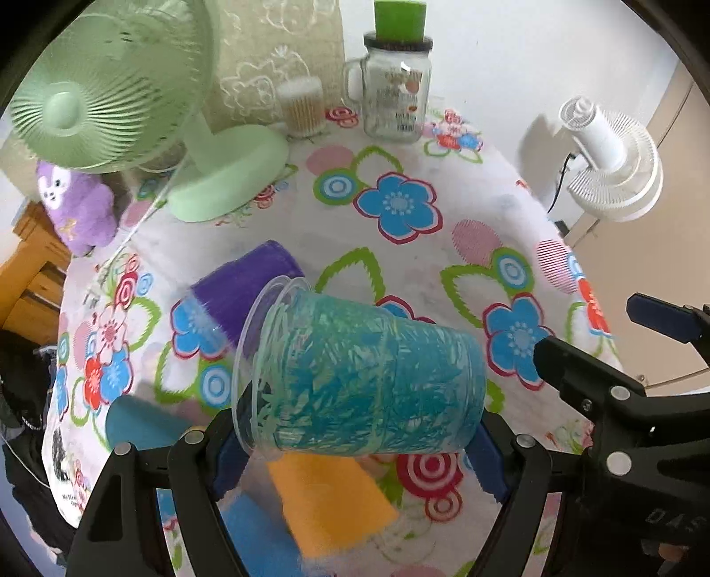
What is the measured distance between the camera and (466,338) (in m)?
0.096

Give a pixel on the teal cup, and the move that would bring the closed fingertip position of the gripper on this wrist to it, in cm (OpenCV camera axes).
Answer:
(364,381), offset (0.2, -1.4, -5.3)

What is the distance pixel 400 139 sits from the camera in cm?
28.2

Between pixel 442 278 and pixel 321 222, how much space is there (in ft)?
0.411

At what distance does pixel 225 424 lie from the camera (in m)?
0.077

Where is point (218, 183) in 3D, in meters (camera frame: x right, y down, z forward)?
(-0.160, -0.144, 0.260)

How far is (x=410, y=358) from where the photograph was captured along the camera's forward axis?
8.4 cm

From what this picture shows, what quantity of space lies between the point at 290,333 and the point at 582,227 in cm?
137.6

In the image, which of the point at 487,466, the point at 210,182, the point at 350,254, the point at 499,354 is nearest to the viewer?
the point at 487,466

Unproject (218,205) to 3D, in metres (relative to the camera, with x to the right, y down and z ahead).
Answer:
(-0.155, -0.116, 0.261)

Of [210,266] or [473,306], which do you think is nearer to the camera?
[473,306]

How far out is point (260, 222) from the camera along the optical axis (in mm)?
256

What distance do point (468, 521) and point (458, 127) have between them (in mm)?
460

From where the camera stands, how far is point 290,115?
0.277m

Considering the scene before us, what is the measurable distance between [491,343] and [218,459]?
0.207 m

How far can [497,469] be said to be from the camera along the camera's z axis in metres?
0.063

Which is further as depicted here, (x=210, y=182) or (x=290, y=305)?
(x=210, y=182)

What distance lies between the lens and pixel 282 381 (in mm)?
72
